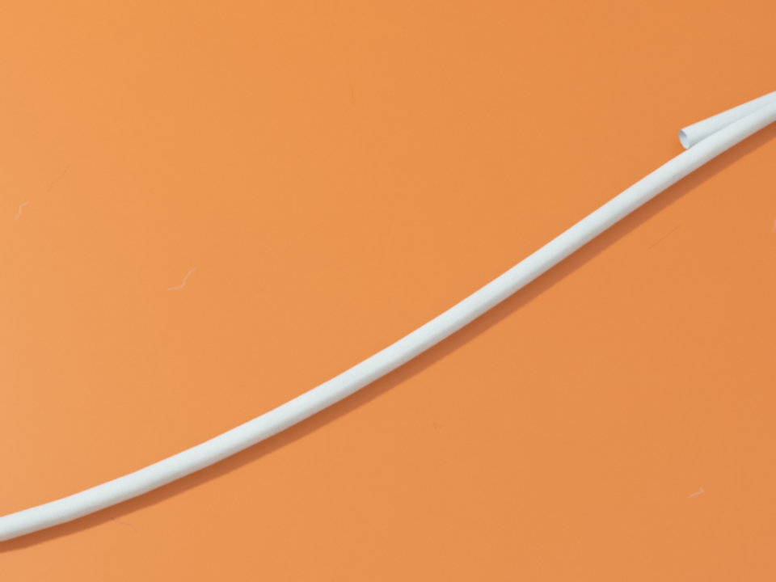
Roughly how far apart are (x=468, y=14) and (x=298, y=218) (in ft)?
0.296

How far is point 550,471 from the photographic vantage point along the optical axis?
1.486ft

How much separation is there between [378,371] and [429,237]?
48 mm

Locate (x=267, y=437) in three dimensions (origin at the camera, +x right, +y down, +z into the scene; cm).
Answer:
(-3.4, 4.1, 45.3)

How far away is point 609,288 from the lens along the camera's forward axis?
476 millimetres

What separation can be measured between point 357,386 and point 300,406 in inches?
0.69

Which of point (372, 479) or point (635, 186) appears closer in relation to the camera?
point (372, 479)

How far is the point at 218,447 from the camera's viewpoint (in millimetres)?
447

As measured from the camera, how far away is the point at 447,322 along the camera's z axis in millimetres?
464

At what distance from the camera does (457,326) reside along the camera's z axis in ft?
1.525

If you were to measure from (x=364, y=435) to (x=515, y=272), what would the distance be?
0.066 meters

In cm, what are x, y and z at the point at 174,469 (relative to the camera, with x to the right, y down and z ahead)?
(-5.9, 4.9, 44.5)

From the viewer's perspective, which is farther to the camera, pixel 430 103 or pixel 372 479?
pixel 430 103

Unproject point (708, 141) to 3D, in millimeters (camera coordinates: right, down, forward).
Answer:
(98, -46, 489)

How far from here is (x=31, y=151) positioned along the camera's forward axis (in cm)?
49.1

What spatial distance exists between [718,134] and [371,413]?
138 mm

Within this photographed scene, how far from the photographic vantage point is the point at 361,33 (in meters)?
0.510

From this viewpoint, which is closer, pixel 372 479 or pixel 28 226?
pixel 372 479

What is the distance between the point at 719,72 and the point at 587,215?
6.7 centimetres

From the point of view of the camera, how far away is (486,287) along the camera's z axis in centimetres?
46.9

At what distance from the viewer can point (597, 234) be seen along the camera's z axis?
479mm
